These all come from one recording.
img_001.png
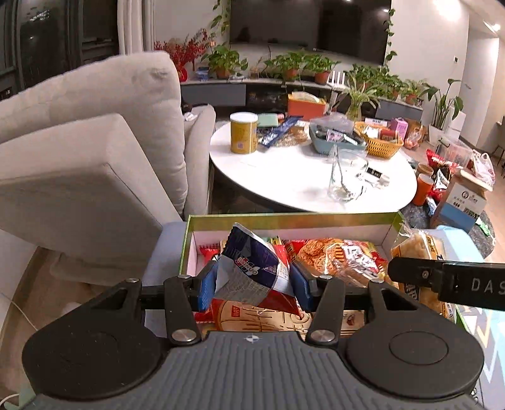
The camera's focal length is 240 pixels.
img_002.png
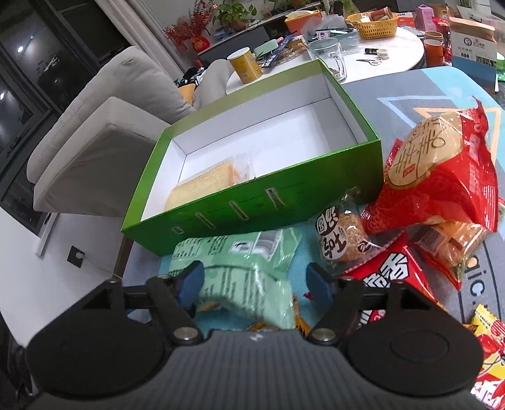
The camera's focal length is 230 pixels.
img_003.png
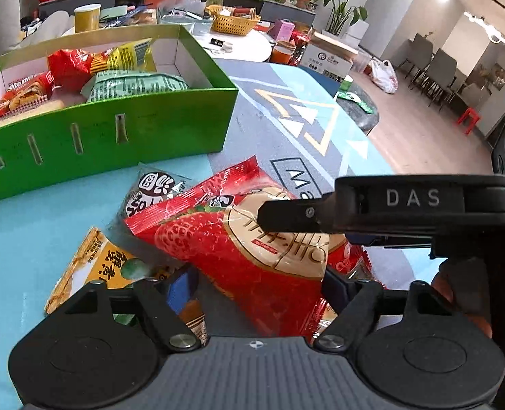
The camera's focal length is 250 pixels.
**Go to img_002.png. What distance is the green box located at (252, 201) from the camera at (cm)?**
19.6 cm.

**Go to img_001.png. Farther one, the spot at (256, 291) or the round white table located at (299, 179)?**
The round white table located at (299, 179).

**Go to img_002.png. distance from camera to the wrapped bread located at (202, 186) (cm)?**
27.9 cm.

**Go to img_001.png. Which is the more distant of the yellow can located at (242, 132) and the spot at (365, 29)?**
The spot at (365, 29).

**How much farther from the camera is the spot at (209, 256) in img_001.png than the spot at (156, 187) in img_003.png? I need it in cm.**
11.4 cm.

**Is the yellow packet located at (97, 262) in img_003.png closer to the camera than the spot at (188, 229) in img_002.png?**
Yes.

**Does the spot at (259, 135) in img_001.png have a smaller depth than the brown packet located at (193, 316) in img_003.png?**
No.

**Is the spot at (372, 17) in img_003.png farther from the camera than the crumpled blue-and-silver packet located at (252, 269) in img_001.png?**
Yes.

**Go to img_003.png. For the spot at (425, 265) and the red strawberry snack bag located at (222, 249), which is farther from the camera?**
The spot at (425, 265).

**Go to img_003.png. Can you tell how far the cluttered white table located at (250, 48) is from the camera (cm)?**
70.6 cm.

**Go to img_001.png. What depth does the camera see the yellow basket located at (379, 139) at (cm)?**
75.3 cm.

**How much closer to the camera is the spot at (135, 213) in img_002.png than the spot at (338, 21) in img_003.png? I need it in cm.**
200.8 cm.

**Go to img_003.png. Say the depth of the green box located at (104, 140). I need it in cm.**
16.2 cm.

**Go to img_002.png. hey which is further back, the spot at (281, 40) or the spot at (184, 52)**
The spot at (184, 52).

